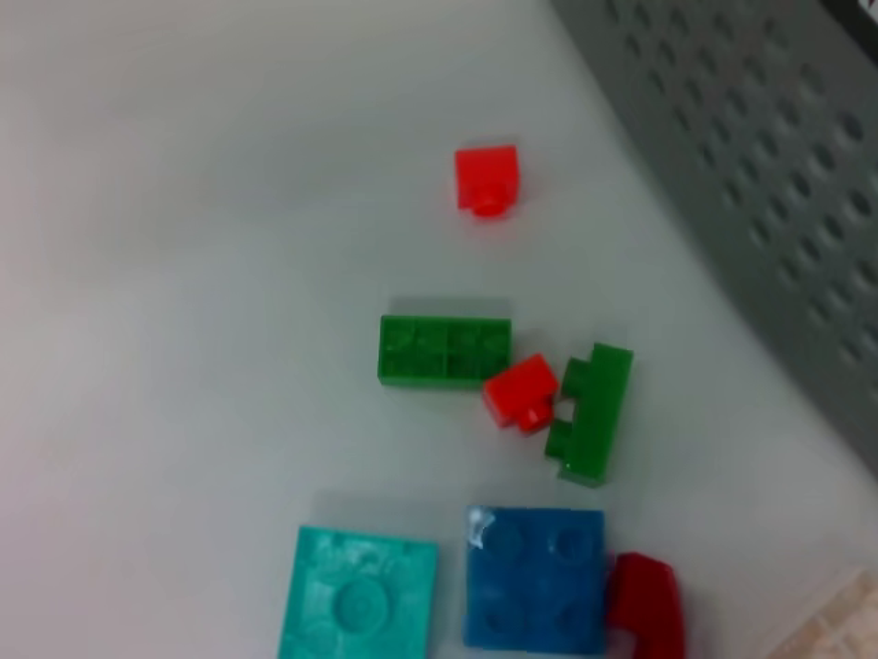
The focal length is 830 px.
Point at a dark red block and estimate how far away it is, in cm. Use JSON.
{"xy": [644, 607], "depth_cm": 18.2}
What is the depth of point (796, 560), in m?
0.195
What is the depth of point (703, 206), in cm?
19.1
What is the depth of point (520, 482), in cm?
20.1
